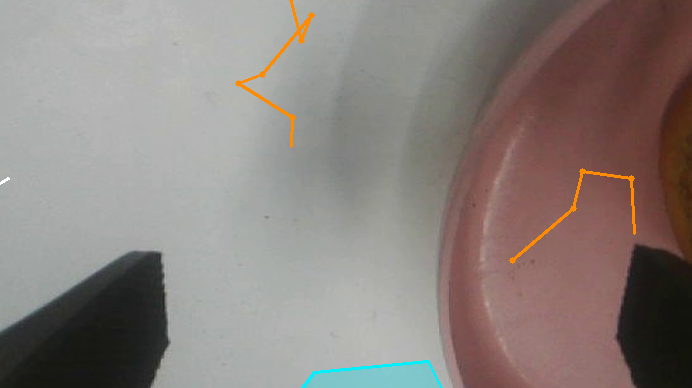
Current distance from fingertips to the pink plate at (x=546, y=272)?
Something like 11.5 cm.
